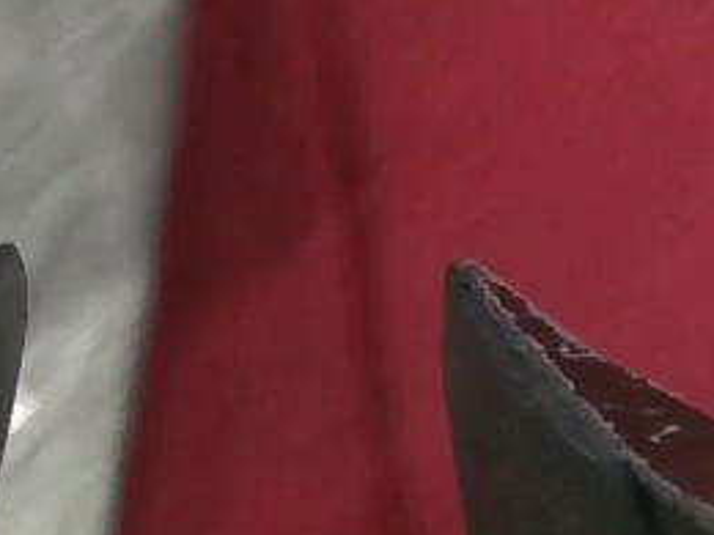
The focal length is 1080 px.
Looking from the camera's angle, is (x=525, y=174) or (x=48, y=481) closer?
(x=48, y=481)

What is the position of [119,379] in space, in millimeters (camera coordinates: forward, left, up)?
(168, 37, -17)

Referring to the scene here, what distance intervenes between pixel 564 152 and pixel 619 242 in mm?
28

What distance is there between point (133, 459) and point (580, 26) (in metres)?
0.11

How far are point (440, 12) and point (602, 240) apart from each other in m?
0.07

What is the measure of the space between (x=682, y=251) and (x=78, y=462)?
135 millimetres

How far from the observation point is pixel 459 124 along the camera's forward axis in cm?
18.8

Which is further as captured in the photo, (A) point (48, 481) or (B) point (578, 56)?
(B) point (578, 56)

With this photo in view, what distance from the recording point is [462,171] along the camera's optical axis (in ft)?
0.63

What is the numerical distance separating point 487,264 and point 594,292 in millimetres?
31

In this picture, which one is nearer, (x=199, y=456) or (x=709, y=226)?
(x=199, y=456)

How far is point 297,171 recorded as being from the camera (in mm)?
171

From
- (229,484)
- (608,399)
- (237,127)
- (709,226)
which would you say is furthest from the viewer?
(709,226)

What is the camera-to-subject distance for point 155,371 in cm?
17.0

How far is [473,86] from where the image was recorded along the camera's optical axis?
0.611 feet

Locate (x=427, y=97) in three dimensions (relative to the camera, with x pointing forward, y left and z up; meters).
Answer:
(0.181, -0.012, 0.029)

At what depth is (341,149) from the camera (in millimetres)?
175

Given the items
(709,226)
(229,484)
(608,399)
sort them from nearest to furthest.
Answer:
(608,399), (229,484), (709,226)

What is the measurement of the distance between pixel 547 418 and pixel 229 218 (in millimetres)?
84

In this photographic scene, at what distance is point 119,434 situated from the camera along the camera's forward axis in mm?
171

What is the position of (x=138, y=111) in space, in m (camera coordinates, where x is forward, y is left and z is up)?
(0.154, 0.032, 0.023)

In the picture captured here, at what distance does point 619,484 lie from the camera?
0.08 m

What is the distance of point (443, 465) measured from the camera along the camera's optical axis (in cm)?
21.4
